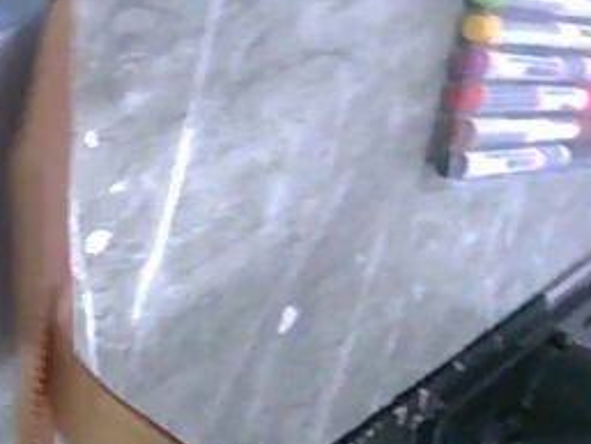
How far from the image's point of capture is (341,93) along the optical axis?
344mm

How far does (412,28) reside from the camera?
1.211 ft

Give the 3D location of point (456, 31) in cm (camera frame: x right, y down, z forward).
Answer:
(5.4, -6.7, 39.2)

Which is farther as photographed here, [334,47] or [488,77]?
[488,77]

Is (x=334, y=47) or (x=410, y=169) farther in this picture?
(x=410, y=169)

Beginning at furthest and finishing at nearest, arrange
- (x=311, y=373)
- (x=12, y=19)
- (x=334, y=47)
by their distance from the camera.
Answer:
(x=311, y=373) > (x=334, y=47) > (x=12, y=19)

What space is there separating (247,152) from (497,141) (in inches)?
5.62

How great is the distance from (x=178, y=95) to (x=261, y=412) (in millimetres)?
134

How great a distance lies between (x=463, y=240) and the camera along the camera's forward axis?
17.85 inches

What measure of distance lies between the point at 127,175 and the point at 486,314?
0.271 metres

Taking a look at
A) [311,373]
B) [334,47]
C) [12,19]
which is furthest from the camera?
[311,373]

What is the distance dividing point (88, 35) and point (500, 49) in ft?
0.648

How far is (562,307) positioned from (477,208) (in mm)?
134

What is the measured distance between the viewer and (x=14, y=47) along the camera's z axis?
224mm

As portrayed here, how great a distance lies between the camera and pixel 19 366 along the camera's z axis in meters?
0.244

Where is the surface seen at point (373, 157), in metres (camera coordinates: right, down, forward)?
(0.025, -0.022, 0.372)

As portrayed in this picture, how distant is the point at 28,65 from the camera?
0.751 feet

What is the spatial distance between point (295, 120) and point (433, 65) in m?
0.081

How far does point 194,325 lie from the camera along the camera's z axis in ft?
1.028

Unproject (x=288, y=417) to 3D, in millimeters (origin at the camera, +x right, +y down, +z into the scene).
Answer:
(-3, 73, 378)

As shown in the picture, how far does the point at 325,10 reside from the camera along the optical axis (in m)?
0.324

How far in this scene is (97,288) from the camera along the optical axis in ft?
0.894
